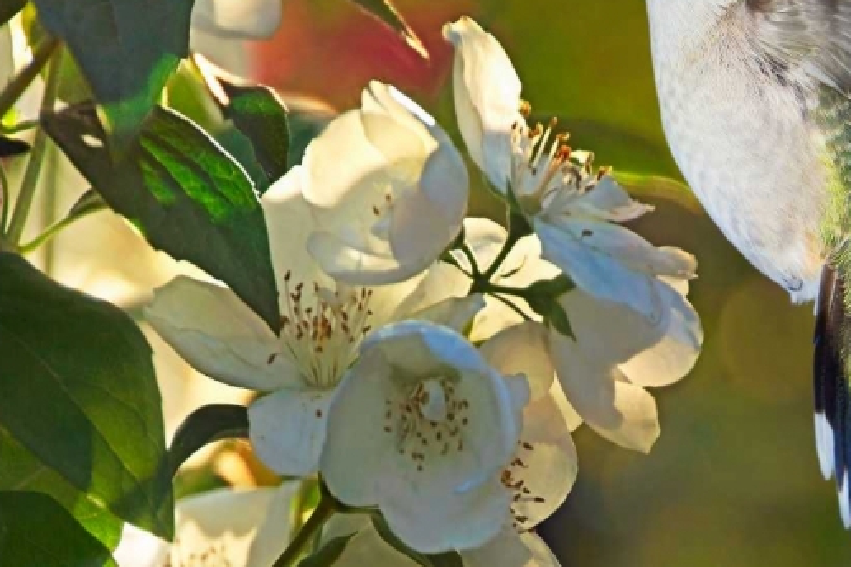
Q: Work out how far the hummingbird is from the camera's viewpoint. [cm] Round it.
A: 29
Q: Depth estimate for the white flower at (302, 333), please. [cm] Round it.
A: 23
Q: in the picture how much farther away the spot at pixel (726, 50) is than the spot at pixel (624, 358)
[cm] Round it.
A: 6
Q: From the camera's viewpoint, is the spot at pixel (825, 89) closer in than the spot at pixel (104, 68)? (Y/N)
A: N.
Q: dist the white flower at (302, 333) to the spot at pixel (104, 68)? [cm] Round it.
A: 4
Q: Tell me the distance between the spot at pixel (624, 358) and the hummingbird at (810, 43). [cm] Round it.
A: 8
